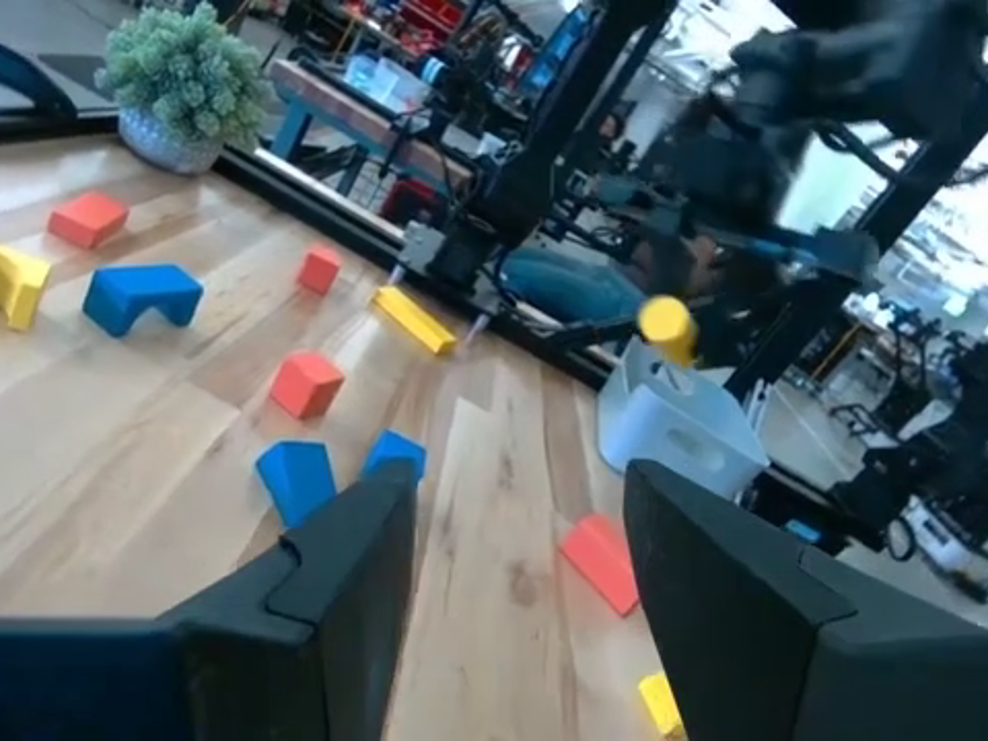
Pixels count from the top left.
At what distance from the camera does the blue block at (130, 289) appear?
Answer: 38.5 centimetres
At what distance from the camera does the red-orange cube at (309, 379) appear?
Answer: 41.6 centimetres
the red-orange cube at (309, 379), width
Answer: 3.8 centimetres
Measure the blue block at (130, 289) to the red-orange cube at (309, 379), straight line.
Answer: 11.5 centimetres
